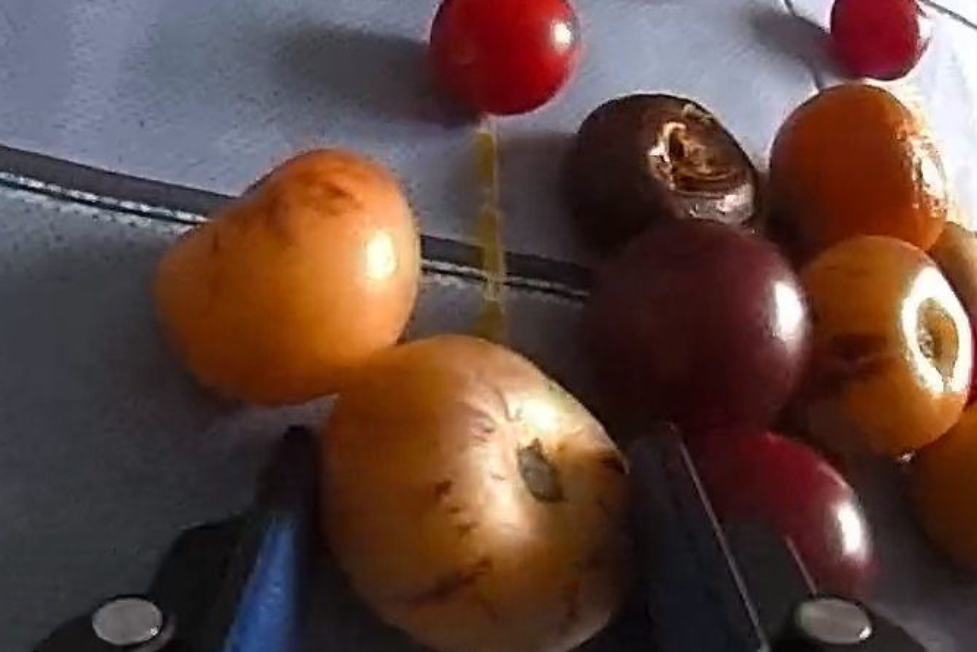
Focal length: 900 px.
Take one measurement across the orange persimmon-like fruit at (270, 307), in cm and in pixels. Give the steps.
True size ≈ 3.9 cm
Edges: (188, 370), (408, 202)
Apparent size = √((408 - 188)² + (370 - 202)²) = 277 px
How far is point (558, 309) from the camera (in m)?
0.17
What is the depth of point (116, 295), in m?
0.13
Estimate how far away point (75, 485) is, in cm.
11.4
